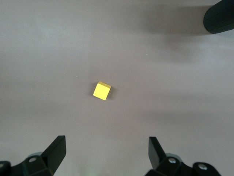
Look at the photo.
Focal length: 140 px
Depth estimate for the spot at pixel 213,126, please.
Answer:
around 583 mm
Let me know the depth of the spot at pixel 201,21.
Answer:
around 501 mm
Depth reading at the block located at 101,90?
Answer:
around 516 mm
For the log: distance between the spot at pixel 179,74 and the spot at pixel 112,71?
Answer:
around 257 mm
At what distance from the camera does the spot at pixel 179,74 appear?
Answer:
around 543 mm
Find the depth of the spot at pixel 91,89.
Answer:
around 567 mm
